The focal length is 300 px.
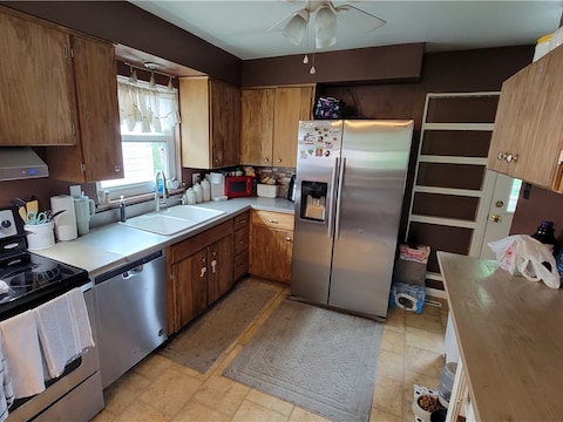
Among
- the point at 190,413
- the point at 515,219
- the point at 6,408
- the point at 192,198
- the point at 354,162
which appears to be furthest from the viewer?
the point at 192,198

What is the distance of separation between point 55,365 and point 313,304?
2193mm

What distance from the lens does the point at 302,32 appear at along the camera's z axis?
1.61m

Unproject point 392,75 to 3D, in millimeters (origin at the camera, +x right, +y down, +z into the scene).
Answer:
(977, -1208, 2726)

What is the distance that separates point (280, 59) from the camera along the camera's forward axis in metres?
3.04

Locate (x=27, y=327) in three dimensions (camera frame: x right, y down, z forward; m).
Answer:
(-1.08, 0.50, 1.20)

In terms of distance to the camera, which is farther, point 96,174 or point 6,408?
point 96,174

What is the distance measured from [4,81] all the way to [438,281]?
377 cm

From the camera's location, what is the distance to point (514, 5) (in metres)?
1.91

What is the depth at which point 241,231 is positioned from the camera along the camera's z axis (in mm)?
3082

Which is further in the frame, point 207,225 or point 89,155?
point 207,225

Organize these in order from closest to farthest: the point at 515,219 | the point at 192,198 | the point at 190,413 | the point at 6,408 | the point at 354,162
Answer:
the point at 6,408
the point at 190,413
the point at 515,219
the point at 354,162
the point at 192,198

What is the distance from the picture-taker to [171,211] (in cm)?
279

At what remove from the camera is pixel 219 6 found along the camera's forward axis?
1.92 meters

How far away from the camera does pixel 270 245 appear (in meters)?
3.19

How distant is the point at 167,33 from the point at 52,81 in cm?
97

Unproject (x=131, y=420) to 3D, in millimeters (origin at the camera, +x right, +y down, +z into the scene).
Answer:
(-866, 1208, 1662)

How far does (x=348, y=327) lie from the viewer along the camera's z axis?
2.69 m

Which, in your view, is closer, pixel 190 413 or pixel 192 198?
pixel 190 413

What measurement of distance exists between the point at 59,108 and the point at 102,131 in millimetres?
284

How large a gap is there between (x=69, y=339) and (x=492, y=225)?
3.49 metres

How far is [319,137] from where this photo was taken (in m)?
2.65

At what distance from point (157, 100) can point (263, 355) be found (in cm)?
234
